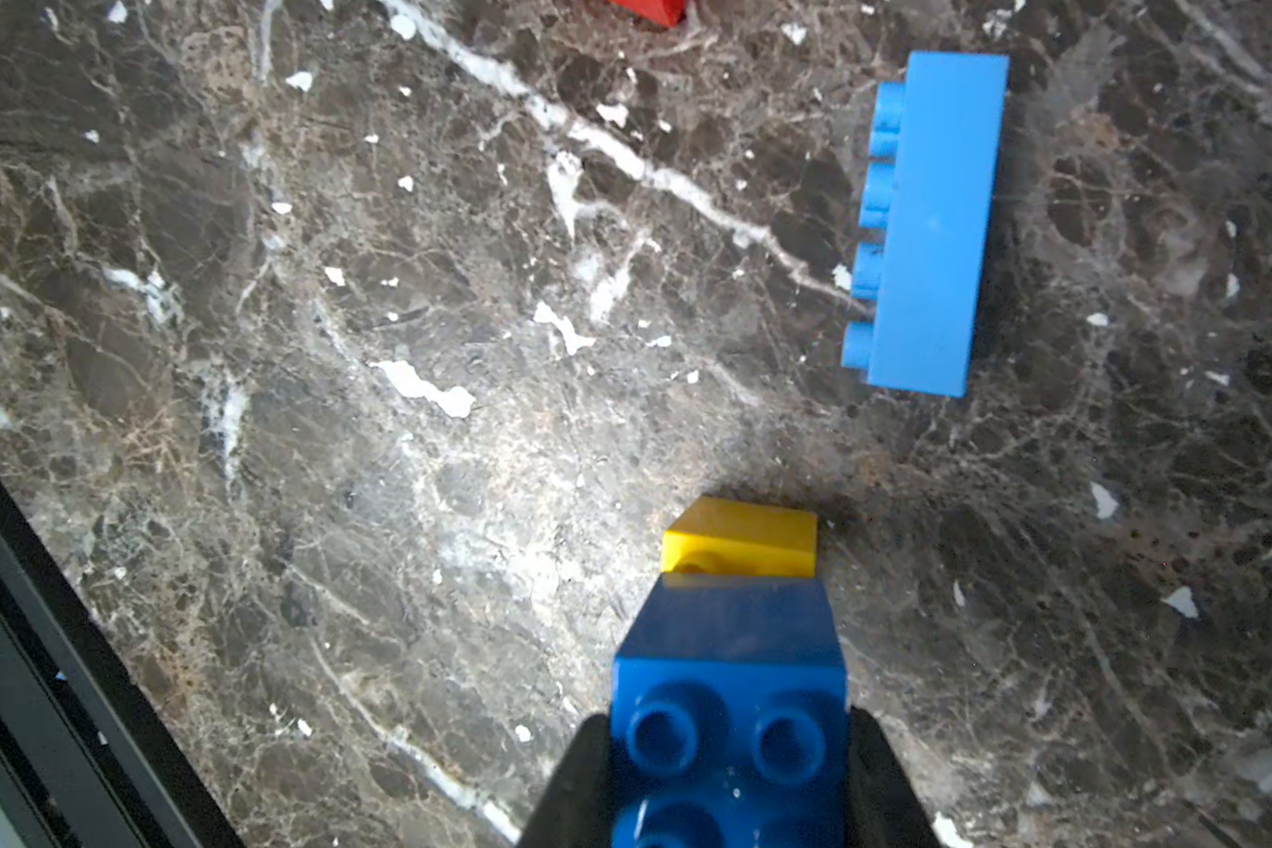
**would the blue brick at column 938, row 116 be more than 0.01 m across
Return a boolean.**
true

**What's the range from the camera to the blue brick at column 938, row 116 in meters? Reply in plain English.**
It's 0.12 m away.

